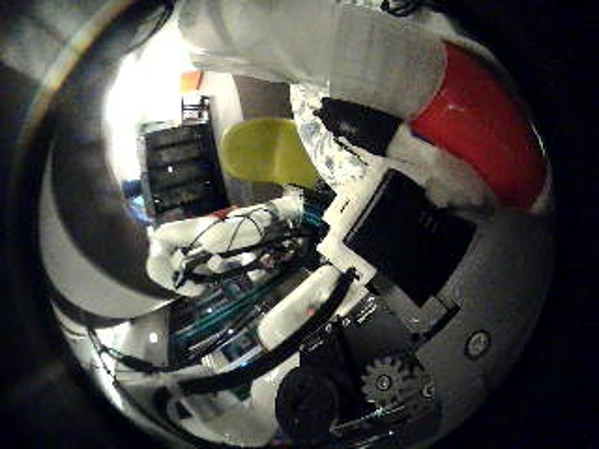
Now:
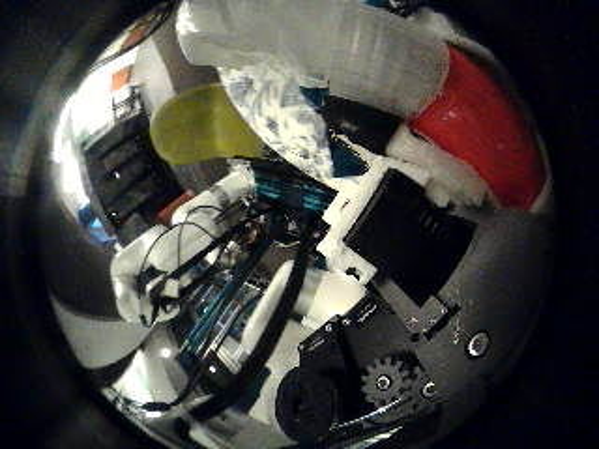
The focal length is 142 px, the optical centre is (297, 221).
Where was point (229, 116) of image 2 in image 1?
[292, 150]
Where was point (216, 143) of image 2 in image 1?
[275, 169]
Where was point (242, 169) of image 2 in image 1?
[295, 195]
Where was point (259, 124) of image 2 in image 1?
[318, 161]
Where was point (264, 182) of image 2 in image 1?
[310, 209]
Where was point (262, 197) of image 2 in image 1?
[305, 223]
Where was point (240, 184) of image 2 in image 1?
[290, 206]
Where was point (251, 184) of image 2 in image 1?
[299, 209]
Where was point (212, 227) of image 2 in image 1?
[263, 232]
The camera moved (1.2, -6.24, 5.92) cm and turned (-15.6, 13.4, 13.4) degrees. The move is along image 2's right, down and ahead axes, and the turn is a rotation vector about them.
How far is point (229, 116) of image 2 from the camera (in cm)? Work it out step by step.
In image 1: (292, 150)
Lens distortion: too large to triangulate
Estimated depth ≈ 68.8 cm
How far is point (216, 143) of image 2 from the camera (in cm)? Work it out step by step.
In image 1: (275, 169)
Lens distortion: too large to triangulate
Estimated depth ≈ 76.9 cm
